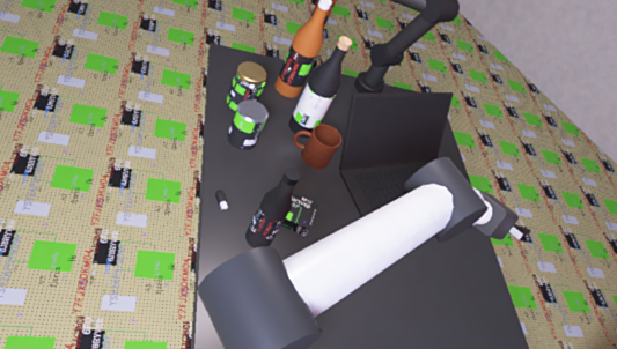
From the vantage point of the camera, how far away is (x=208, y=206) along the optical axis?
1149mm

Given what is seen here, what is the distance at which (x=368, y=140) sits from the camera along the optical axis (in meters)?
1.345

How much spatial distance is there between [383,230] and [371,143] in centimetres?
74.7

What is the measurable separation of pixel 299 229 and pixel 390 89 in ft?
2.272

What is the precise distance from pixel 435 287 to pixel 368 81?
0.660 m

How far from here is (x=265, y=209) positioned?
40.57 inches

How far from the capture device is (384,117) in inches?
52.70

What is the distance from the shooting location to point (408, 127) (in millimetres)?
1394

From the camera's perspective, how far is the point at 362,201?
1.302 meters

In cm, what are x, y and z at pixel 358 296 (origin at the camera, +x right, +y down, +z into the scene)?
(11.0, 26.6, 114.0)

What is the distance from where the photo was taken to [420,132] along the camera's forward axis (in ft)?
4.674

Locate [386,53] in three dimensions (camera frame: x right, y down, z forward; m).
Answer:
(0.223, -0.346, 1.474)

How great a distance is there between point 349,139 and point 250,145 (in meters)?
0.248

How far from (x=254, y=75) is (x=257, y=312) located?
89.7cm

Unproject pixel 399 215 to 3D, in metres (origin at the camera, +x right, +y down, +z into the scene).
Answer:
(0.117, 0.052, 0.658)

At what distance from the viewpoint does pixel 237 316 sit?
0.477 meters

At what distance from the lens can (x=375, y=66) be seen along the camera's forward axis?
4.979ft
